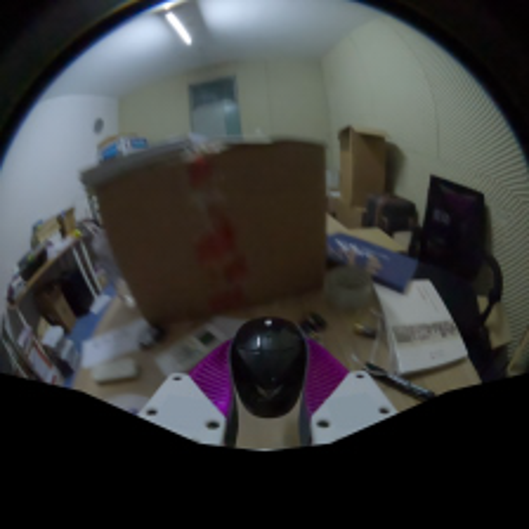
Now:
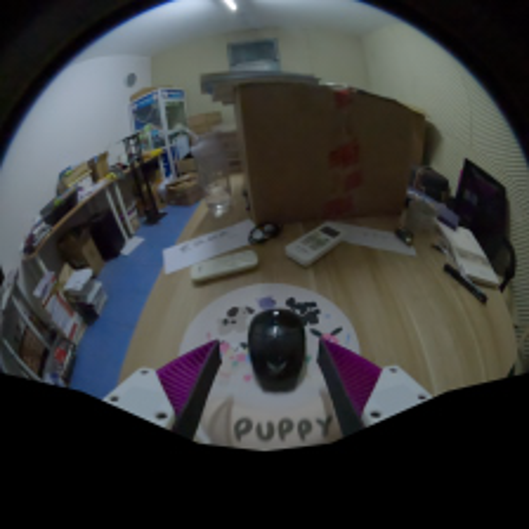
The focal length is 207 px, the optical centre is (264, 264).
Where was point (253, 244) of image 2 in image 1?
[140, 349]
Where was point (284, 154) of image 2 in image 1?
[146, 258]
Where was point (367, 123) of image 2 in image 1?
[239, 192]
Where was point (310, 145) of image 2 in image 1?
[169, 242]
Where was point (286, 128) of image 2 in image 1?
[141, 229]
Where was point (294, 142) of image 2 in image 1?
[152, 243]
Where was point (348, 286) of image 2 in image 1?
hidden
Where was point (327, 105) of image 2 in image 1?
[178, 185]
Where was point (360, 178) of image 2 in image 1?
[244, 264]
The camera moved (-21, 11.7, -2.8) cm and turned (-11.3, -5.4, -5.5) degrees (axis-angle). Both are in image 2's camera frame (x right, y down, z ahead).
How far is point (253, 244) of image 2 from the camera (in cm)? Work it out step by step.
Match in image 1: (140, 349)
Lens distortion: too large to triangulate
Estimated depth ≈ 41.7 cm
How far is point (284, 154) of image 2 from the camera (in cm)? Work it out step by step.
Match in image 1: (146, 258)
Lens distortion: too large to triangulate
Estimated depth ≈ 35.8 cm
